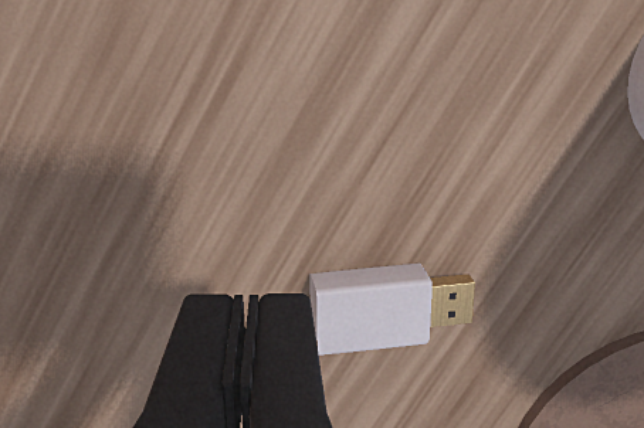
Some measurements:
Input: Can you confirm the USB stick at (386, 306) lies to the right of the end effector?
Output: yes
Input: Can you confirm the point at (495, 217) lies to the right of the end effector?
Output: yes
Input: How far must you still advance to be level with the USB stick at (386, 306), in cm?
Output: 5.4 cm
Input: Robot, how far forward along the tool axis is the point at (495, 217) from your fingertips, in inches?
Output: 2.7 in
